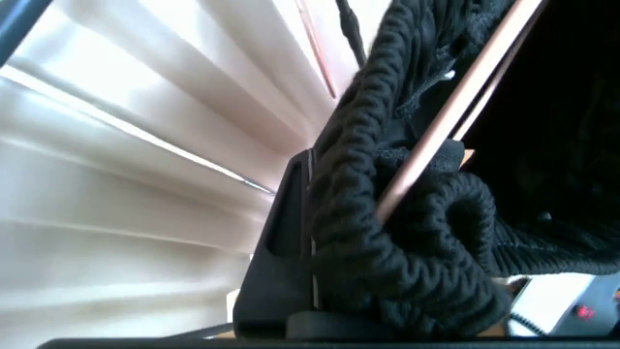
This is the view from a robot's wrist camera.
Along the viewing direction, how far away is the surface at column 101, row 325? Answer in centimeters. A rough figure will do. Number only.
85
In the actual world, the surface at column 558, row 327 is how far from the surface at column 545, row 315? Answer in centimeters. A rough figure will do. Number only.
3
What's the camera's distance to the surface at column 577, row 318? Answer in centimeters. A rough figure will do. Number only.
80
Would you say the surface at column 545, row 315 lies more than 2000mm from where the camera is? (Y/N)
N
